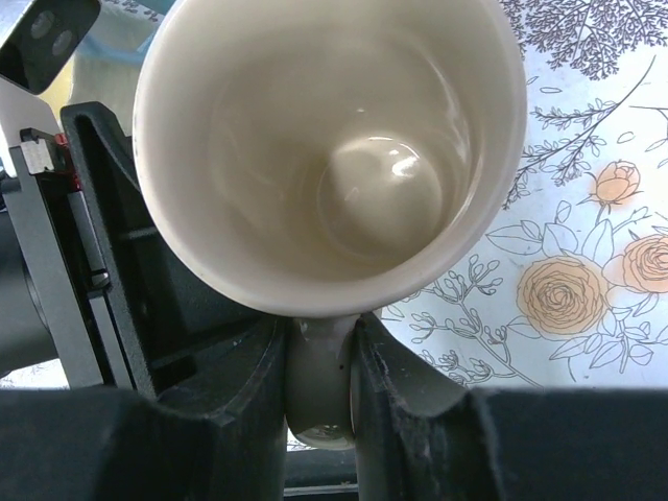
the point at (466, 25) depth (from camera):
0.107m
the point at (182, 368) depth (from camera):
0.142m
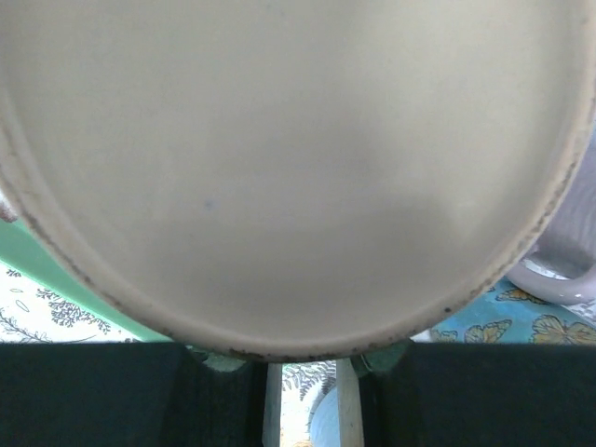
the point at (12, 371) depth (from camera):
0.034m
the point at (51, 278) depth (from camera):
0.211m
